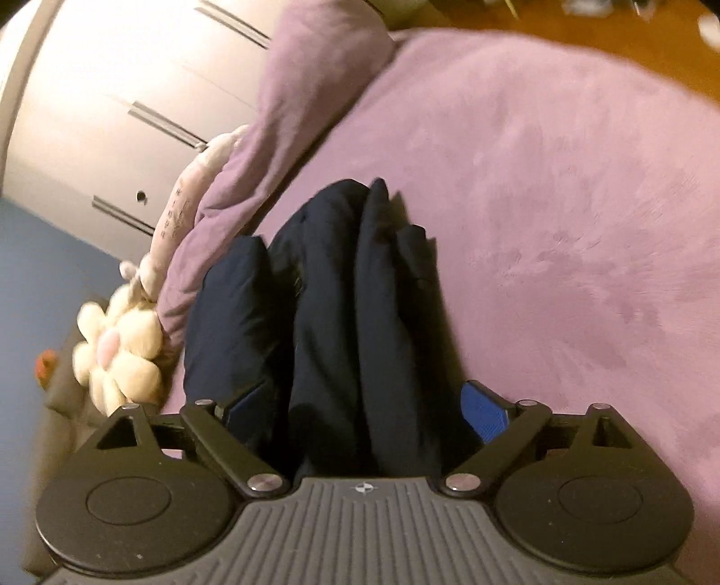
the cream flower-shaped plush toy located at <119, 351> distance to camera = 89.3 centimeters
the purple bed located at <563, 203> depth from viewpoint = 17.0 centimeters
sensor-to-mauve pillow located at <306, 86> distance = 52.0 centimeters
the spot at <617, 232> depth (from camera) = 13.6 centimeters
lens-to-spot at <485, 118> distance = 26.1 centimeters
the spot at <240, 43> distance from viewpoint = 147.4 centimeters
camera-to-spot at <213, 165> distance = 79.6 centimeters
